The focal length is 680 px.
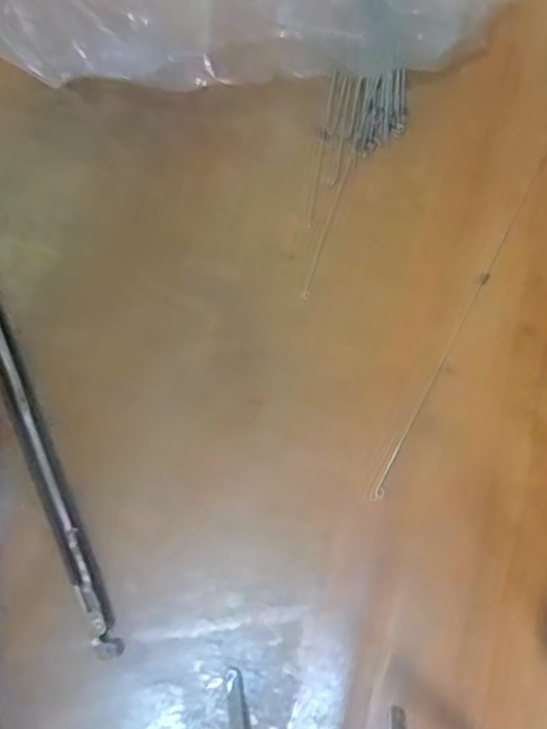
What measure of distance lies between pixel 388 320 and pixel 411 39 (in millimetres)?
121

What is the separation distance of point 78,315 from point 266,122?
0.116 meters

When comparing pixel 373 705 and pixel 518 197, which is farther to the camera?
pixel 518 197

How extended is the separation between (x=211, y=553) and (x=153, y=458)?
1.63 inches

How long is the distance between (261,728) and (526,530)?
0.112m

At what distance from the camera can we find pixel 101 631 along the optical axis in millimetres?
257

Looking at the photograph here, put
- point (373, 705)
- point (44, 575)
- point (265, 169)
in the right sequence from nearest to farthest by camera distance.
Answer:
point (373, 705) < point (44, 575) < point (265, 169)

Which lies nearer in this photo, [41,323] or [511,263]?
[511,263]

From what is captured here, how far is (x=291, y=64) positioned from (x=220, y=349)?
0.395 ft

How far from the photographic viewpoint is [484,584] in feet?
0.793

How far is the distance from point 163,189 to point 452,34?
0.142 m

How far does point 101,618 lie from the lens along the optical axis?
258 millimetres

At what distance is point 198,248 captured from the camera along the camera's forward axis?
0.289 meters

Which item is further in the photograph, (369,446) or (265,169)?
(265,169)

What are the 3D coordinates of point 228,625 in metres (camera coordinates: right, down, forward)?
(-0.013, 0.090, 0.255)

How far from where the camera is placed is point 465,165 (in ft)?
0.922

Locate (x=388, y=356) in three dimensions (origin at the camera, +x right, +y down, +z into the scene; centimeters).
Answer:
(4.7, -0.4, 26.7)

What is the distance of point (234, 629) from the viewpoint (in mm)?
254

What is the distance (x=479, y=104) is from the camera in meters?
0.288

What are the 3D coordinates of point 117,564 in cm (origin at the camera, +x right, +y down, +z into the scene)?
(-5.3, 7.0, 26.6)

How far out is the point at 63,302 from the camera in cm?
29.5

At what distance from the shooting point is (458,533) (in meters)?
0.249

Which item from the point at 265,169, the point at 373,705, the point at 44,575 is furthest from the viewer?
the point at 265,169
